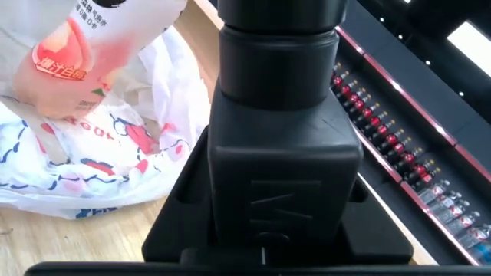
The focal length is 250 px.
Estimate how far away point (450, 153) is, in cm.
154.6
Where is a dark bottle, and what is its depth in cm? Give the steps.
Location: (369, 129)
Endpoints: (364, 133), (386, 112)
Apparent size = √((386 - 364)² + (133 - 112)²) = 30 px
True size ≈ 19.7 cm
Depth = focal length · true size / apparent size = 250 · 19.7 / 30 = 164.2 cm
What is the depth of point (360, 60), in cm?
172.5
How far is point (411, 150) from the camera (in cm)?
162.0
